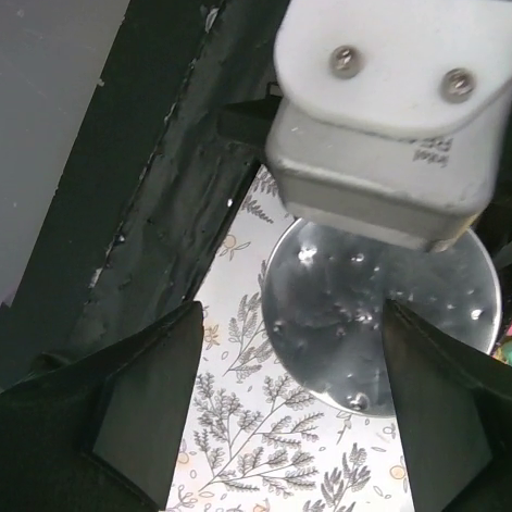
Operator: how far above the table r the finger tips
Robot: 110 millimeters
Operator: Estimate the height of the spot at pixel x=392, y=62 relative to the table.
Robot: 170 millimeters
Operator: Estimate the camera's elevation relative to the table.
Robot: 250 millimeters
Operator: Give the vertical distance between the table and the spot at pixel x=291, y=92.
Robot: 172 millimeters
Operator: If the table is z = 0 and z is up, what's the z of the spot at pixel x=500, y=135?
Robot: 170 millimeters
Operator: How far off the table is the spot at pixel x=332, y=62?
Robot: 172 millimeters
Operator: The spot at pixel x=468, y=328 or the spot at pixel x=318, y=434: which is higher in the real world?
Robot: The spot at pixel x=468, y=328
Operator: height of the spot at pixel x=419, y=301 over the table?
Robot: 101 millimeters
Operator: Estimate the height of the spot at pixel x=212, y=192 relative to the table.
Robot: 0 millimeters
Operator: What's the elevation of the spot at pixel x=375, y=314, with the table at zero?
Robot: 101 millimeters
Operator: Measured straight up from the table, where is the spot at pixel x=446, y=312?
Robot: 102 millimeters
